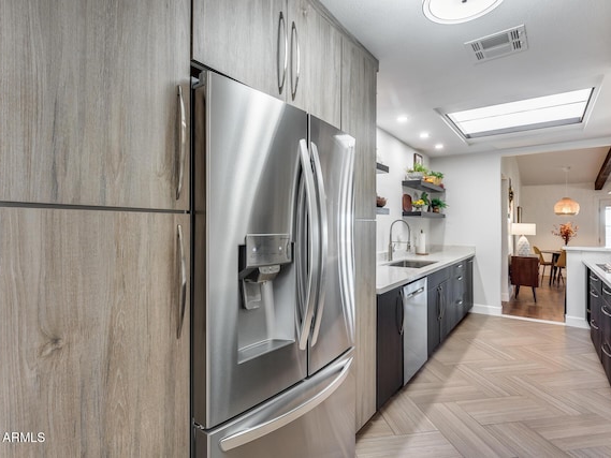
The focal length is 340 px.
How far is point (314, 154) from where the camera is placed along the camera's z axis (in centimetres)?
136

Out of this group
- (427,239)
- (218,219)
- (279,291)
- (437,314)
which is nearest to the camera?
(218,219)

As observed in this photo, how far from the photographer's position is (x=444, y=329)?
348 centimetres

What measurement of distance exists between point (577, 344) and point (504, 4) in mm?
3589

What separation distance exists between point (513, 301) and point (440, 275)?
10.5 ft

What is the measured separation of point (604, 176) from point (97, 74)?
32.3 ft

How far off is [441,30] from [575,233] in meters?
9.61

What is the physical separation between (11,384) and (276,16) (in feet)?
4.57

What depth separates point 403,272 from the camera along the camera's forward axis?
2.86 metres

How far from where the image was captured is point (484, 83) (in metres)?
2.56

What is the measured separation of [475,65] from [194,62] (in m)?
2.04

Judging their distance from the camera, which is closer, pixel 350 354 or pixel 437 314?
pixel 350 354

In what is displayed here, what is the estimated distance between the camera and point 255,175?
3.66 feet

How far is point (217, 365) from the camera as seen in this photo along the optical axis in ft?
3.34

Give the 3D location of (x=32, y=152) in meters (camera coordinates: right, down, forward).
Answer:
(-0.56, -0.16, 0.71)

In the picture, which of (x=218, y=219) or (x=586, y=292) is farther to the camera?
(x=586, y=292)

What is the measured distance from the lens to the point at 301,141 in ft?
4.24

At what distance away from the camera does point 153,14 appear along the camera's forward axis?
36.2 inches

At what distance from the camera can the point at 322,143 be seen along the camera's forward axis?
4.70ft

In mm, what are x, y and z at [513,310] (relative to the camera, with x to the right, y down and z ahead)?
(3124, 1223, 5013)

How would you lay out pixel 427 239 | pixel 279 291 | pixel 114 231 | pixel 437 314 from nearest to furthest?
pixel 114 231
pixel 279 291
pixel 437 314
pixel 427 239

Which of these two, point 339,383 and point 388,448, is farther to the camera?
point 388,448

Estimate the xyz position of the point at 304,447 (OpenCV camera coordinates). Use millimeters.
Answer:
(-3, 862, 1334)
